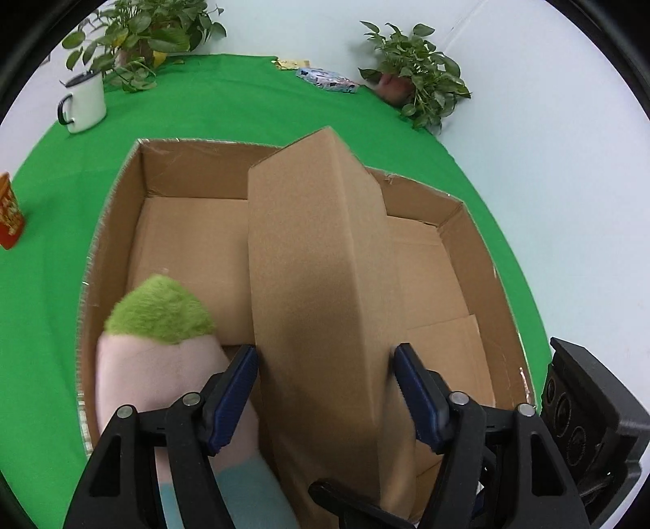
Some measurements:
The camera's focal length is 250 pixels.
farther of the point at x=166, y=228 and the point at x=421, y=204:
The point at x=421, y=204.
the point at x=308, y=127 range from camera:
17 inches.
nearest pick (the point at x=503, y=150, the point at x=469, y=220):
The point at x=469, y=220.
